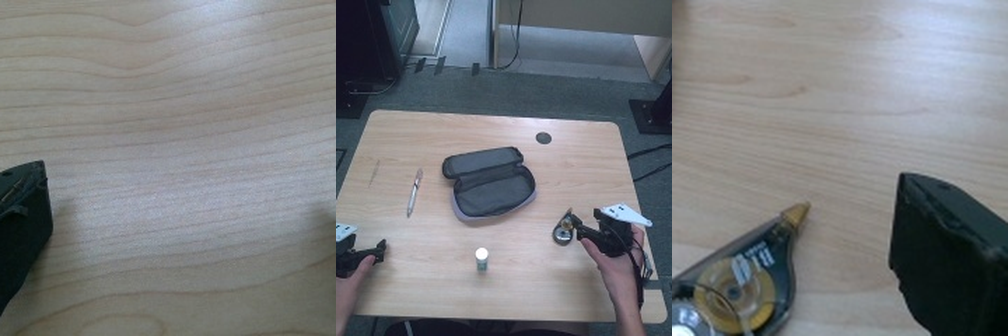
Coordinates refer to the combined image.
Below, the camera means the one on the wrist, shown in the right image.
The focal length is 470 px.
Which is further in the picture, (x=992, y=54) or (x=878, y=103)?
(x=992, y=54)

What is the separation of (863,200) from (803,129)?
52 mm

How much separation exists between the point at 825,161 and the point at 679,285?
0.10 m

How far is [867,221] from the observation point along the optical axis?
0.21 m

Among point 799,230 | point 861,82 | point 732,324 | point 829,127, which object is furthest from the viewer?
point 861,82

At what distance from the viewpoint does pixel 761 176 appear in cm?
22.4

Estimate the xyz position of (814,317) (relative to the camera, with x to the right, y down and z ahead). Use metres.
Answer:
(-0.010, 0.059, 0.184)

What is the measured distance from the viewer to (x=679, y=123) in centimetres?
24.1

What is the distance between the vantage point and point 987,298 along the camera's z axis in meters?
0.08

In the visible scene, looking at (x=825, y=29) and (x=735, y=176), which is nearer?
(x=735, y=176)

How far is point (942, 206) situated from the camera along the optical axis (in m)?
0.09

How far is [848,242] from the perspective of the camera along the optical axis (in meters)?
0.21

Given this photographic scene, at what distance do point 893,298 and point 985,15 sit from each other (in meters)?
0.20

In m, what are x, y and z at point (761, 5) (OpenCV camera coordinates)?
(-0.054, -0.111, 0.314)

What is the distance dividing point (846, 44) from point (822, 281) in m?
0.16

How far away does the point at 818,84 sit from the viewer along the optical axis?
0.882 ft

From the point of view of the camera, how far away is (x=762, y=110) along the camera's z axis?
9.96 inches
